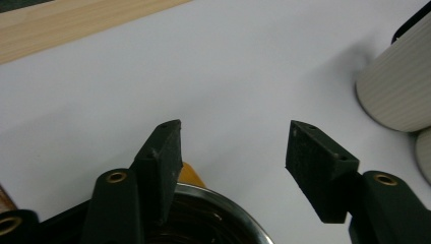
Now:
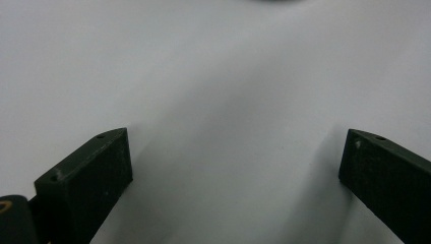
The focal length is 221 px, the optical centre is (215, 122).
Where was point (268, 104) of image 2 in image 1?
out of view
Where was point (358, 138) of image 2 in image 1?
on the gripper
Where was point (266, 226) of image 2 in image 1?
out of view
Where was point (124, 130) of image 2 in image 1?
on the gripper
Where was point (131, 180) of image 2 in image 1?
on the gripper
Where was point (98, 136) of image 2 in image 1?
on the gripper
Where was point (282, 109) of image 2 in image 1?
out of view
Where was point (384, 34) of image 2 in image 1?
out of view
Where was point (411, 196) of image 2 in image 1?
on the gripper
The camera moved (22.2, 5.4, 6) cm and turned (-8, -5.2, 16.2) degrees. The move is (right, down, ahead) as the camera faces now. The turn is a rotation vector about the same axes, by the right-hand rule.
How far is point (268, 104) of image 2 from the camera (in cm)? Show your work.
Same point in image 1: out of view, so can't triangulate
Estimated depth ~ 10.9 cm
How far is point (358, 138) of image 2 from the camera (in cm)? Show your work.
Same point in image 1: it moves with the camera, so can't triangulate
Estimated depth ~ 7.7 cm
